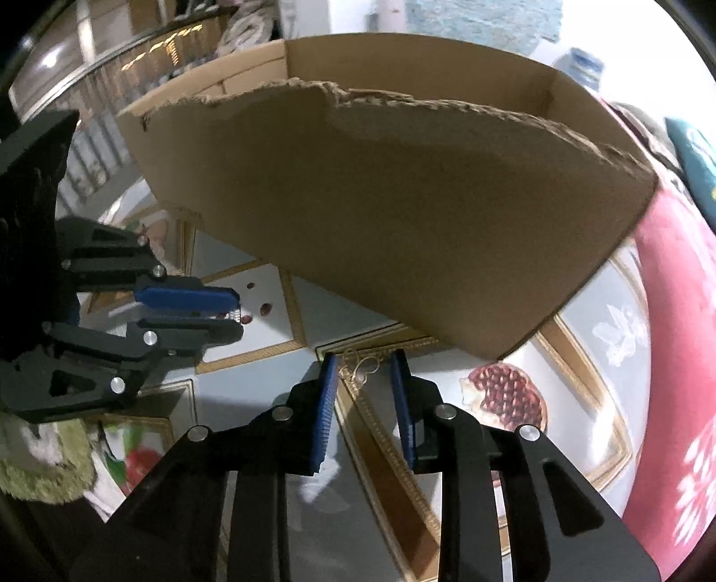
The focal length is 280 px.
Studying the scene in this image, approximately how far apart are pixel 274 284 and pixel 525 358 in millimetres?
166

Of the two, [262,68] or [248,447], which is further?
[262,68]

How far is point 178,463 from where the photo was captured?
0.05 m

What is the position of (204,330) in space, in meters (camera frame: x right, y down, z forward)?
(-0.084, 0.018, 0.127)

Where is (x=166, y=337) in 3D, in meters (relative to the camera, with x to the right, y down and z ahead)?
(-0.096, 0.020, 0.108)

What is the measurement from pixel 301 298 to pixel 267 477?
0.13 meters

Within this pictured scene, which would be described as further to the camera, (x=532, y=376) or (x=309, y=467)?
(x=532, y=376)

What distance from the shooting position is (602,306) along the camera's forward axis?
15.4 cm

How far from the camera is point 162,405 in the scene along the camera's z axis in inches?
5.36

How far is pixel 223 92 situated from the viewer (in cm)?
19.0

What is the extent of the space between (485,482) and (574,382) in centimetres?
14.1

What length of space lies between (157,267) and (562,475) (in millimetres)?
192

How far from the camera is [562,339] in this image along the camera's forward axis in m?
0.15

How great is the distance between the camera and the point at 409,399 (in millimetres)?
82

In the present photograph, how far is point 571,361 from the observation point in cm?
14.1

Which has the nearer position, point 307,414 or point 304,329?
point 307,414

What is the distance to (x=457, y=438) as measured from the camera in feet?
0.20
